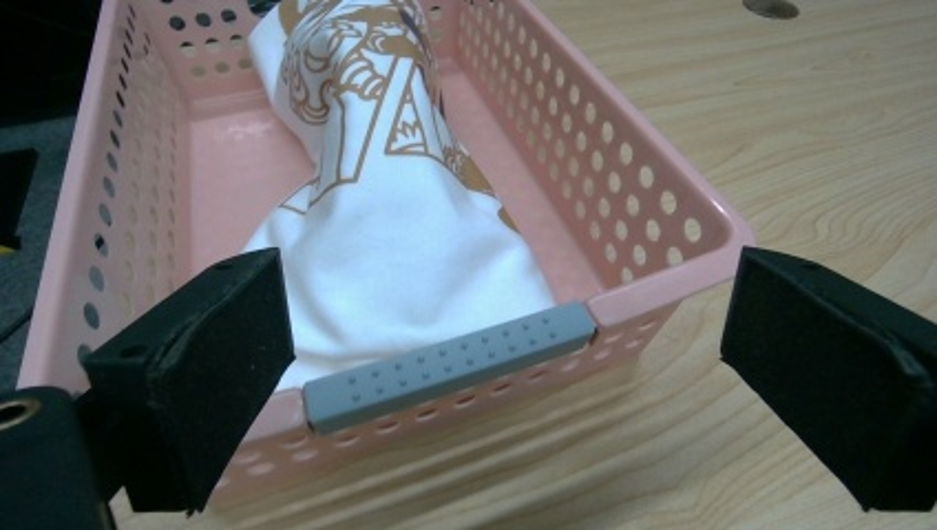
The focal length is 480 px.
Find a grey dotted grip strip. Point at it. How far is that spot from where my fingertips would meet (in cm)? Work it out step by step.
Where the fingertips would meet: at (512, 292), depth ≈ 11.2 cm
Grey dotted grip strip: at (394, 383), depth ≈ 12.0 cm
Ahead = object depth - fingertip depth = 12.0 - 11.2 = 0.8 cm
Right of the fingertips ≈ -2.9 cm
Down from the fingertips ≈ 2.3 cm
Straight-line distance = sqrt(ahead^2 + right^2 + down^2) = sqrt(0.8^2 + (-2.9)^2 + 2.3^2) = 3.8 cm
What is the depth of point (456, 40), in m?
0.350
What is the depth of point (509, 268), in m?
0.190
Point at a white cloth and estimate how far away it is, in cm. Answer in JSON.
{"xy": [412, 270], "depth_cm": 17.8}
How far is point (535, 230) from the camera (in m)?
0.261
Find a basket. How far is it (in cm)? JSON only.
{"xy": [186, 160], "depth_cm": 28.4}
